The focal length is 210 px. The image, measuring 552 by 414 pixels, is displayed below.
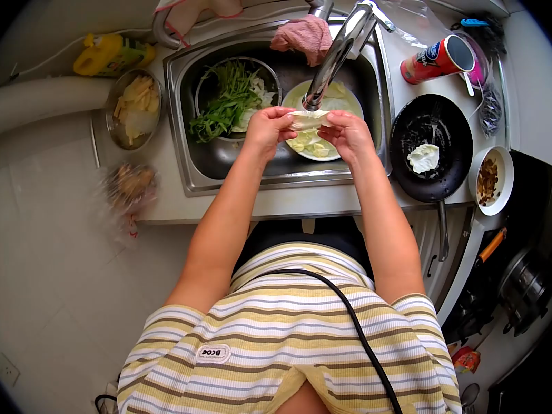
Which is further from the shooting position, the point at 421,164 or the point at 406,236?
the point at 421,164

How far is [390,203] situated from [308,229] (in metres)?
0.497

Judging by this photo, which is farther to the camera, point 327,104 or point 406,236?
point 327,104

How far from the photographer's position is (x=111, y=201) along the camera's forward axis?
456 millimetres

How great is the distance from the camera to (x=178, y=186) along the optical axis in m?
0.581

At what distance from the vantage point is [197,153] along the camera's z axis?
586 millimetres

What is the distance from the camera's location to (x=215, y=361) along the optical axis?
0.499 ft

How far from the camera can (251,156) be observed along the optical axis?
348 mm

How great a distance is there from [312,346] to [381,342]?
0.236ft

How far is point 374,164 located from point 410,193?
23.6cm

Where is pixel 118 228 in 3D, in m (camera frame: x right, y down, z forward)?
(-0.442, 0.059, 0.473)

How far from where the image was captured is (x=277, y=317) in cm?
20.8

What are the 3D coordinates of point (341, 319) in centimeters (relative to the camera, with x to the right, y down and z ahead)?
(7.3, 12.5, 20.4)

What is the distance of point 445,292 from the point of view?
0.592 metres

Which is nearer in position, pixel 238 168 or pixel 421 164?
pixel 238 168

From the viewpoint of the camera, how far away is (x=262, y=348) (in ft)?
0.580

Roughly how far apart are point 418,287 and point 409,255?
0.180ft

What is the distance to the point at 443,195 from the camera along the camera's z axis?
1.405 ft

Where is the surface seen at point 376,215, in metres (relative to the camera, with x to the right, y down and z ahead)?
(0.166, 0.014, 0.322)

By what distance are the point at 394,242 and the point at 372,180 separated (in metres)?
0.108

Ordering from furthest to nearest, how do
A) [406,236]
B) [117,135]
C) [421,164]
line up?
1. [117,135]
2. [421,164]
3. [406,236]

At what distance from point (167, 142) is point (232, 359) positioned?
1.859 feet

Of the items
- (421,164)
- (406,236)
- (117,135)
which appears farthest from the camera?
(117,135)
